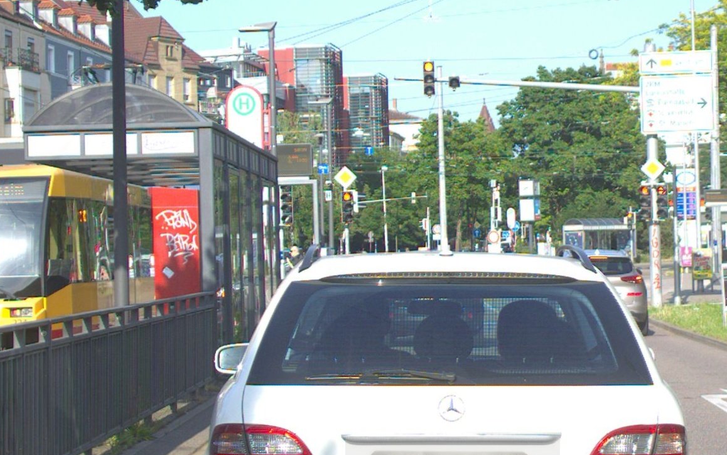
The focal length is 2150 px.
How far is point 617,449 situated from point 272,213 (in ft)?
60.8

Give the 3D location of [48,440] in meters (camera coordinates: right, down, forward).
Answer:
(-1.73, 1.16, 11.89)

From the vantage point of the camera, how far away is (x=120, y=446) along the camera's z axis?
1484 centimetres

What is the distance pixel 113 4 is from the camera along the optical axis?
13652mm

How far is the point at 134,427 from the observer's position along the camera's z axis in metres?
14.9

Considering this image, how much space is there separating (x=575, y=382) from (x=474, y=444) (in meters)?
0.72

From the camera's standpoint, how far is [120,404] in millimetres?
14334

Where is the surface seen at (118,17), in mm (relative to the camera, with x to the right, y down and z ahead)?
(-1556, -1329, 13815)

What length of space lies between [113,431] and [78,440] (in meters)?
1.36

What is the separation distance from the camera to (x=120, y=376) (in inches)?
564

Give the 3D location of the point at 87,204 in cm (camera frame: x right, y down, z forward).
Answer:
(-463, -38, 3637)

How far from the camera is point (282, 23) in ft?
102

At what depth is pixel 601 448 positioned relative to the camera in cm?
686

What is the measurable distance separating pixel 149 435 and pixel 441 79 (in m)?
36.4

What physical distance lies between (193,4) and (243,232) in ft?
29.0

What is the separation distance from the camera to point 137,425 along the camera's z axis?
1511 centimetres

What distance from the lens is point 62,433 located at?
12295mm

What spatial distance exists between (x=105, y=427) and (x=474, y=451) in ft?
23.6
